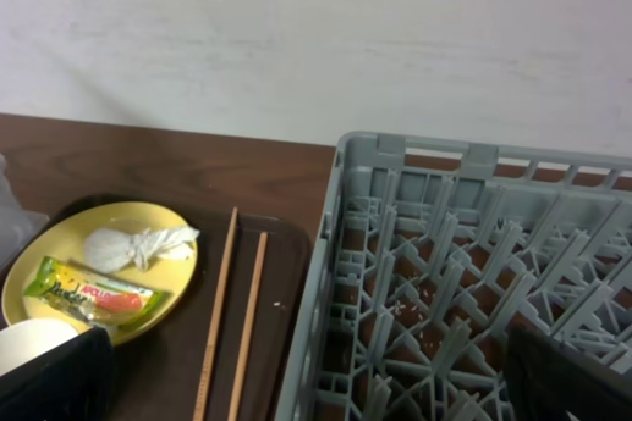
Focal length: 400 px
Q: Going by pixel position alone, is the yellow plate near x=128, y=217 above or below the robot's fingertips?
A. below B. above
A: B
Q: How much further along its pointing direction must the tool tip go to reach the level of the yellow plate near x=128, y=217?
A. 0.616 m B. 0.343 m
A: B
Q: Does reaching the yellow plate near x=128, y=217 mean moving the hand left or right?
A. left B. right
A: A
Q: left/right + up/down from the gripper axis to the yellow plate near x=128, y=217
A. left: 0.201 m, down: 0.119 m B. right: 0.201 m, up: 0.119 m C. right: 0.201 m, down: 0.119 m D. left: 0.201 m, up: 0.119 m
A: A
